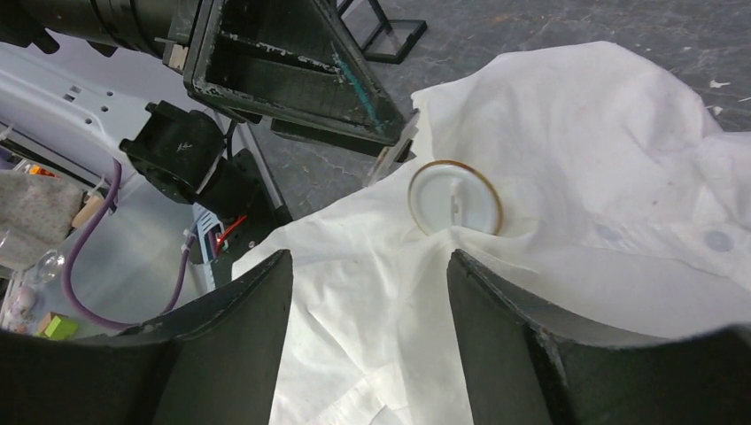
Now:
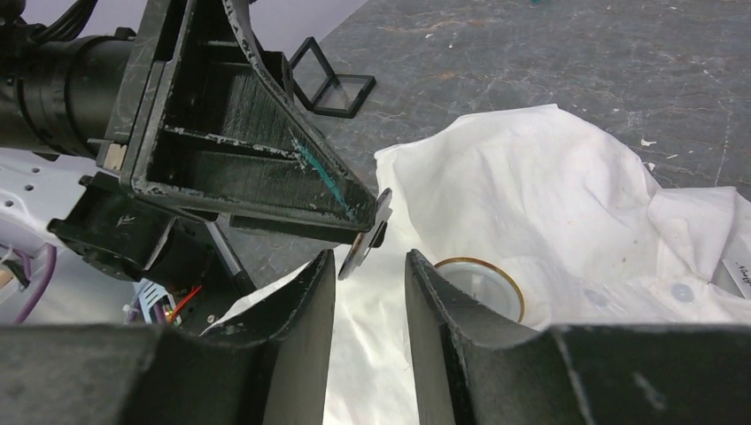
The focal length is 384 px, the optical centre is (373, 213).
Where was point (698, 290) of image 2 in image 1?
[738, 240]
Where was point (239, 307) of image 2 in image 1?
[275, 236]
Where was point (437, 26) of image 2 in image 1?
out of view
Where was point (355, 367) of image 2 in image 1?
[371, 294]
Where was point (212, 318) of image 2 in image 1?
[252, 243]
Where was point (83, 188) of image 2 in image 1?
[149, 114]
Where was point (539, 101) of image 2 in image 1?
[597, 41]
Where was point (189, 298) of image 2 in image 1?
[235, 226]
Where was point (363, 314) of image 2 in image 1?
[385, 248]
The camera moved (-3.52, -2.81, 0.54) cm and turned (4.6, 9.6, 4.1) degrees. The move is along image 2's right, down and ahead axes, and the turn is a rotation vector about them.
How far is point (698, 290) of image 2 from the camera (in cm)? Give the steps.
Same point in image 1: (738, 240)
Lens distortion: small
Without the rotation = (738, 240) rotated by (-4.6, -9.6, -4.1) degrees = (635, 245)
Disparity in x = 635 - 698 = -63 px
Pixels from centre = 635 - 373 = 262 px
Depth = (focal length * move right - pixels from centre * move ahead) / disparity = (384 * (-3.52) - 262 * 0.54) / (-63) = (-1351.68 - 141.48) / (-63) = -1493.16 / (-63) = 23.7 cm
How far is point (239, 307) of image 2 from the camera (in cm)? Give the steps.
Same point in image 1: (275, 236)
Lens distortion: small
Without the rotation = (275, 236) rotated by (-4.6, -9.6, -4.1) degrees = (205, 279)
Disparity in x = 205 - 239 = -34 px
Pixels from centre = 205 - 373 = -168 px
Depth = (focal length * move right - pixels from centre * move ahead) / disparity = (384 * (-3.52) - (-168) * 0.54) / (-34) = (-1351.68 - (-90.72)) / (-34) = -1260.96 / (-34) = 37.1 cm
